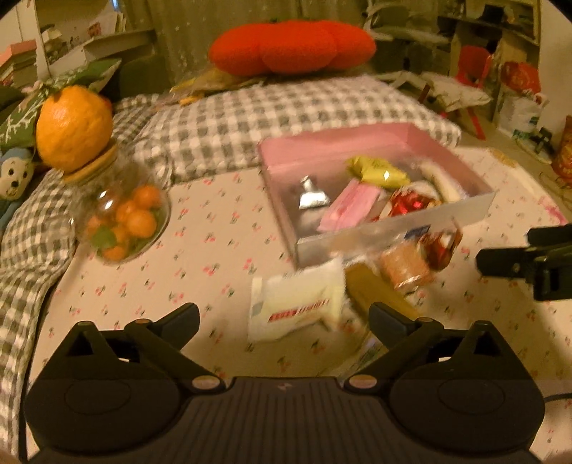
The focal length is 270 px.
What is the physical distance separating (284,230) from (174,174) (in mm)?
206

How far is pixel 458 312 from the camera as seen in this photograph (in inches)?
7.70

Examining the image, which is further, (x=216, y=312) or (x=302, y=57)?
(x=302, y=57)

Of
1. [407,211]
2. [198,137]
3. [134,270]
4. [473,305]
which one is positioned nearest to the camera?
[473,305]

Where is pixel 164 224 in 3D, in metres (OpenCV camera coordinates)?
(-0.154, -0.023, 0.319)

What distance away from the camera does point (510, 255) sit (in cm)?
11.8

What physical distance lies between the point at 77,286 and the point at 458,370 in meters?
0.385

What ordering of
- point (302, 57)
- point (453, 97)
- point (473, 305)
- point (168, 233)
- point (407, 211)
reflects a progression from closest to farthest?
point (473, 305), point (407, 211), point (168, 233), point (302, 57), point (453, 97)

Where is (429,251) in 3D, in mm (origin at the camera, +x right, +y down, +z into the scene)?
(127, 8, 208)

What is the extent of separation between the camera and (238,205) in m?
0.330

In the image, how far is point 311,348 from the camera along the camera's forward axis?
0.200m

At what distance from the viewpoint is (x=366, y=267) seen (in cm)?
21.5

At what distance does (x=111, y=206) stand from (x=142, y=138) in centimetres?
16.9

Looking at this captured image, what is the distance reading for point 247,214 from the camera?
316 mm

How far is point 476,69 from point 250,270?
1.509 m

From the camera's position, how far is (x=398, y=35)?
115.2cm

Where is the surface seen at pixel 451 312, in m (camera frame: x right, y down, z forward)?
(0.149, 0.063, 0.198)

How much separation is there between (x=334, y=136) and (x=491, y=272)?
11.74 inches

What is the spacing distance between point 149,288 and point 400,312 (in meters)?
0.246

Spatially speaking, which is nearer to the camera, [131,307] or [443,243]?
[443,243]

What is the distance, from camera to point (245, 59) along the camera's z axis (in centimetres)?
41.1

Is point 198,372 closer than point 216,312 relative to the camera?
Yes

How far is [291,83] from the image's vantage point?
447mm
